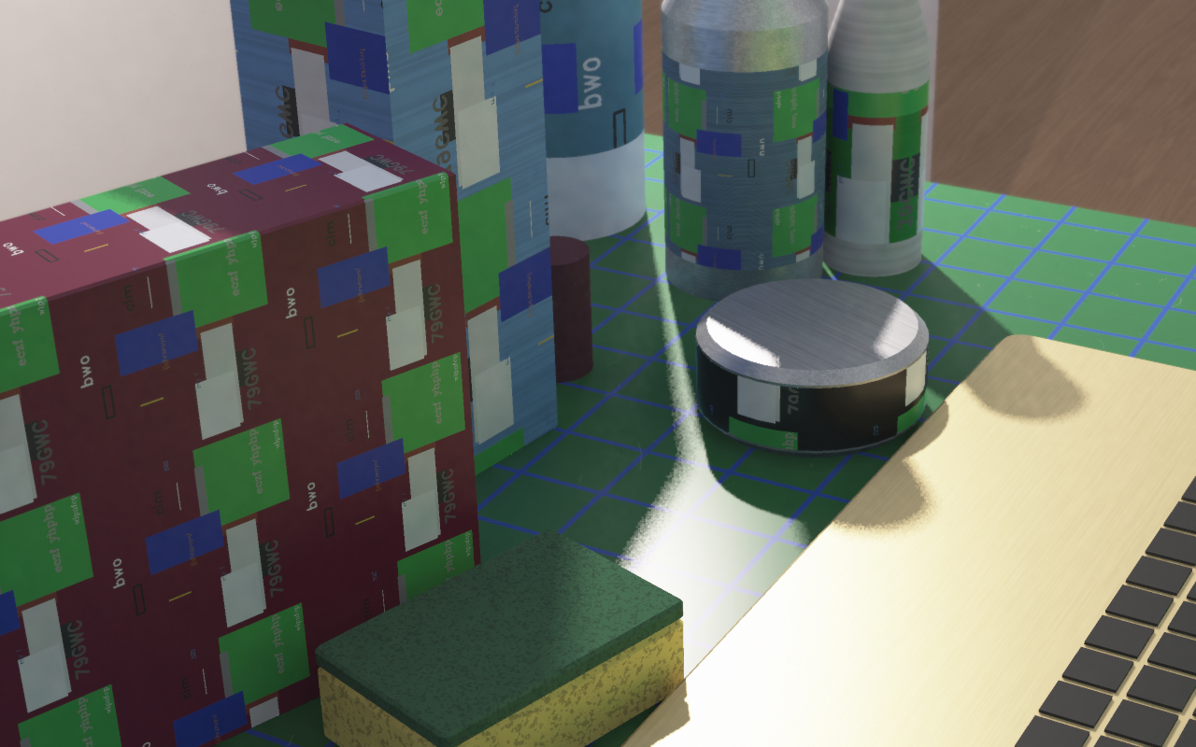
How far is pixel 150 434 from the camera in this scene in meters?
0.55

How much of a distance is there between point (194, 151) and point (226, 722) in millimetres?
1564

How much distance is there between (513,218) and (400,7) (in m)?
0.10

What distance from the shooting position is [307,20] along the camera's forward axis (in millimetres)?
660

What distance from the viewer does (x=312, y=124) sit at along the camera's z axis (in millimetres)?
678

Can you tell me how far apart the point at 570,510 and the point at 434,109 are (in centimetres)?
14.7

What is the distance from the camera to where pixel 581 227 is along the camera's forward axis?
0.92 meters

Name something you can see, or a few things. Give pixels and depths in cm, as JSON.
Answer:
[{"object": "sponge", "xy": [506, 655], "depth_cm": 58.3}]

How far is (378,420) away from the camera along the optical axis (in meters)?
0.60

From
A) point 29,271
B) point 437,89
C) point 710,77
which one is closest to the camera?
point 29,271

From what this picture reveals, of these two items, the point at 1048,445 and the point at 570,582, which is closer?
the point at 570,582

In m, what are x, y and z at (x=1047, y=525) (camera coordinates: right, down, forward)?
(0.146, 0.049, 0.674)

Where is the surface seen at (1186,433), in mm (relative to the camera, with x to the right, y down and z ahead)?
(205, 21, 725)

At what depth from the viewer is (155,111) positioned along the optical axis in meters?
2.04

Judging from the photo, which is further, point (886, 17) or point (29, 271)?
point (886, 17)

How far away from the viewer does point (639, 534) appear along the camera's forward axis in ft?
2.29

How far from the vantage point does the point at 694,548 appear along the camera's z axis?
0.69 metres

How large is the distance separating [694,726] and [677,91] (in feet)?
1.07
